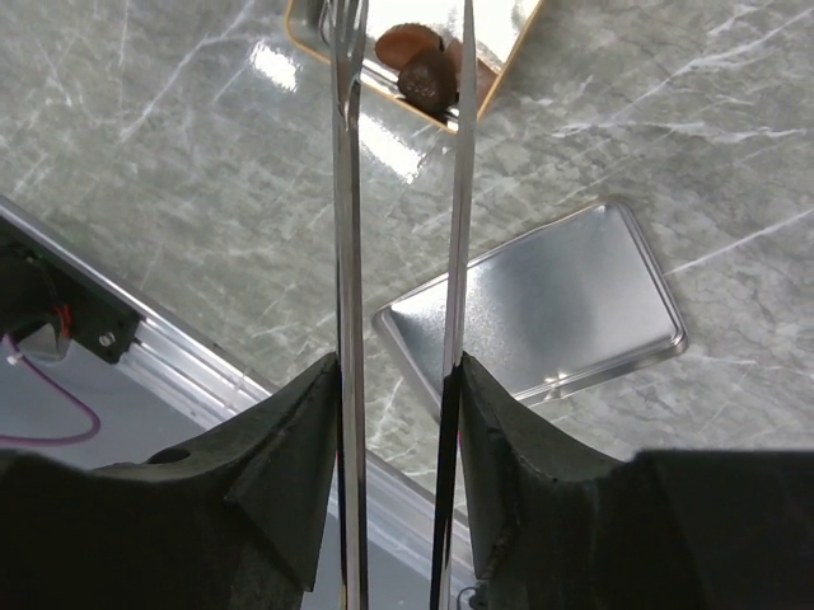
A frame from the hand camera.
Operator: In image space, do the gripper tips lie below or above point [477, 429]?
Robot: above
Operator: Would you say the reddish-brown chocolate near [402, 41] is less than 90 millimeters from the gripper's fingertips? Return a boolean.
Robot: false
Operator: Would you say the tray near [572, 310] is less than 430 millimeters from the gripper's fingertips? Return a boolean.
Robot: true
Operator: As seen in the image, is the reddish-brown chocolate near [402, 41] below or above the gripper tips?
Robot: above
